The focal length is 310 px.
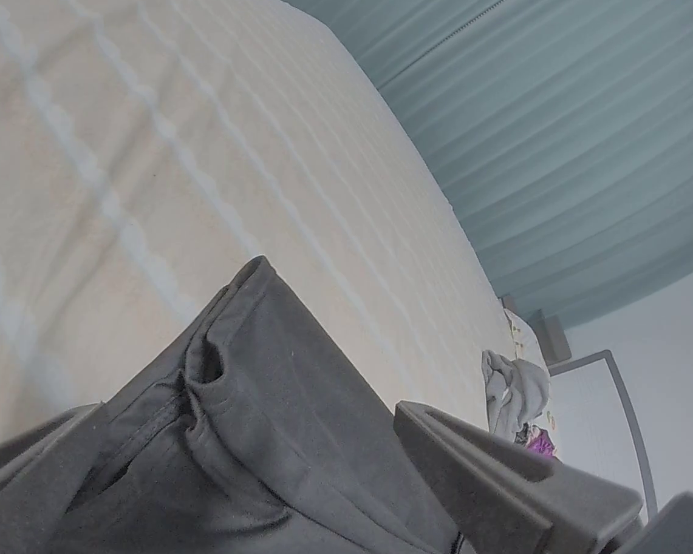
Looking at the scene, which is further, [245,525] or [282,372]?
[282,372]

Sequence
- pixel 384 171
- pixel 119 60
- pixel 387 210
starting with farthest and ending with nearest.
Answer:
1. pixel 384 171
2. pixel 387 210
3. pixel 119 60

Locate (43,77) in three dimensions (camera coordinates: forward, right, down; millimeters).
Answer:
(107, -171, -122)

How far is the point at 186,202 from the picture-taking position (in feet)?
0.592

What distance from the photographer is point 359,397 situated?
23.7cm

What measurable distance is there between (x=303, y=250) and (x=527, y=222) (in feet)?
5.446

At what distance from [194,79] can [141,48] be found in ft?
0.181

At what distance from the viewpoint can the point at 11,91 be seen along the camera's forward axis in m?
0.090

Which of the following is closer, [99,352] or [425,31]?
[99,352]

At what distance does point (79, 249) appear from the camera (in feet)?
0.368

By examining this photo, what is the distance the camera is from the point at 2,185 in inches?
3.29

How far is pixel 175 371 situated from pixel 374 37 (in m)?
1.692

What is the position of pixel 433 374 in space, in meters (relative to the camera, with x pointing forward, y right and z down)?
(0.428, 0.120, 0.129)

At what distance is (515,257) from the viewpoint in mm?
1699

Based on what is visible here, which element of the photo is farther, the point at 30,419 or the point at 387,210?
the point at 387,210

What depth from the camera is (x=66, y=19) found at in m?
0.126

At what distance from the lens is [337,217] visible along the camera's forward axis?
357mm

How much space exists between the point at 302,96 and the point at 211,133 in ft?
0.855

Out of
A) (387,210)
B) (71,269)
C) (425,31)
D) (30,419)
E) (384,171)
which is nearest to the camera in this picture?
(30,419)

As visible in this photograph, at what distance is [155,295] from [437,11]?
5.555 ft

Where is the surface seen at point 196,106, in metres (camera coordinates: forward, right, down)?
(0.220, -0.118, -0.144)

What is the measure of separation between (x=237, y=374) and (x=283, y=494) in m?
0.068

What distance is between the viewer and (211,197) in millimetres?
201
